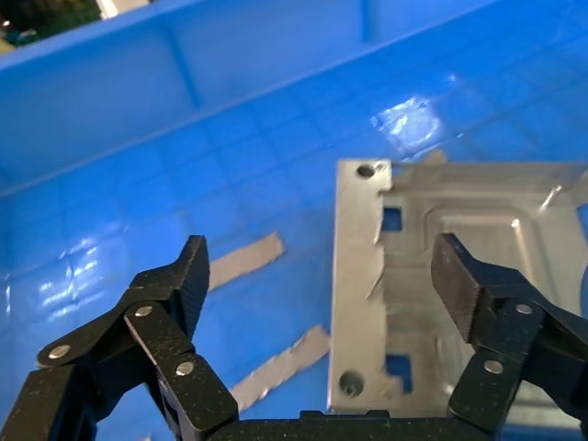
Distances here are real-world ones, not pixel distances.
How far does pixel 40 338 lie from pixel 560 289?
33.5cm

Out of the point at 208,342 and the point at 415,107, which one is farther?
the point at 415,107

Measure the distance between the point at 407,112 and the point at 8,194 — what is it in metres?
0.354

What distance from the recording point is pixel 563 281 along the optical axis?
0.242 metres

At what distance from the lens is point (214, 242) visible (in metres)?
0.293

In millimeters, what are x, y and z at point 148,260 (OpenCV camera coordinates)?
(-106, 29, 291)

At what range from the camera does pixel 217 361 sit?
0.242m

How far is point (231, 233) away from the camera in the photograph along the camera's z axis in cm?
29.5

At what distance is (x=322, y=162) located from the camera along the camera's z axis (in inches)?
12.75

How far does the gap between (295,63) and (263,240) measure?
18.0 cm

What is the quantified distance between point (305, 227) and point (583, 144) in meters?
0.222

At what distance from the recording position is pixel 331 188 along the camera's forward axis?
1.012ft

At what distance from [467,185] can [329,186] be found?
0.098 metres

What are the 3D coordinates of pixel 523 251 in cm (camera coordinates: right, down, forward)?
(14.6, 2.0, 25.4)

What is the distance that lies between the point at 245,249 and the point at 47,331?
5.72 inches

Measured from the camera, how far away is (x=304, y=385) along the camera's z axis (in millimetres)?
229

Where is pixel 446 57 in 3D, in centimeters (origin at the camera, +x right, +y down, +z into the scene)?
(14.4, -15.4, 37.7)

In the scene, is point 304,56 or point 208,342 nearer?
point 208,342

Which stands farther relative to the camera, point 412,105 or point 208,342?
point 412,105

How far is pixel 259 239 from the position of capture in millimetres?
289

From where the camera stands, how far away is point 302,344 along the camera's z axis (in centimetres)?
24.1
